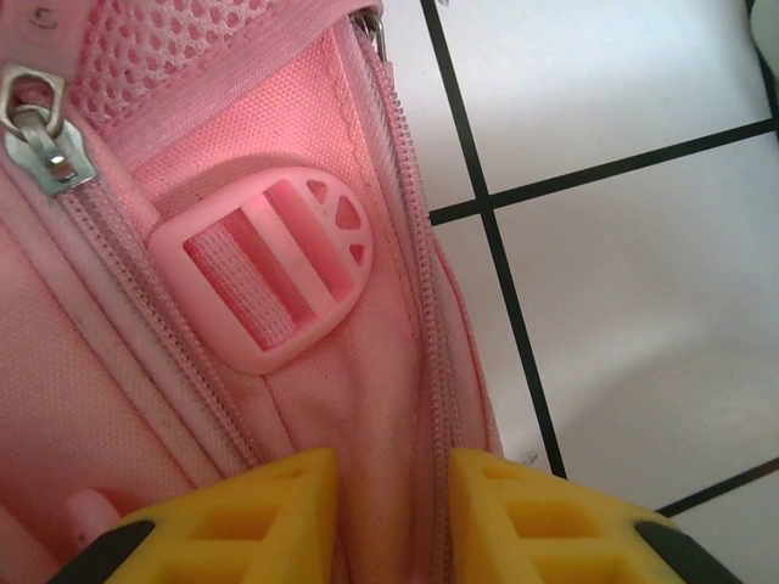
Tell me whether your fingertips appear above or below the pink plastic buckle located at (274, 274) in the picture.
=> The fingertips appear below the pink plastic buckle located at (274, 274) in the picture.
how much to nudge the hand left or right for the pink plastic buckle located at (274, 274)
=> The off-center distance of the pink plastic buckle located at (274, 274) from the gripper centerline is 2.5 cm to the left.
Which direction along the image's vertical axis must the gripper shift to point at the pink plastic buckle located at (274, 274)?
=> As shown by the wrist cam, the gripper reaches the pink plastic buckle located at (274, 274) in aim by moving up.
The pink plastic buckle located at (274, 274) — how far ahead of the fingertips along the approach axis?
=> The pink plastic buckle located at (274, 274) lies ahead of the gripper tips, along the gripper axis, by 2.3 cm.
